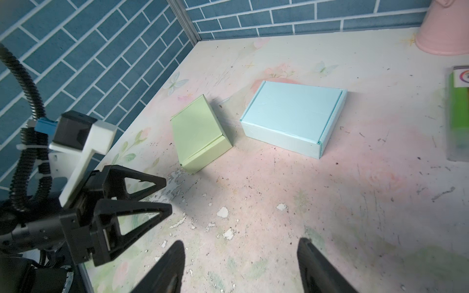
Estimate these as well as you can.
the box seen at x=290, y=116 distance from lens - 10.9 inches
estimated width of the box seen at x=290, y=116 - 6.1 inches
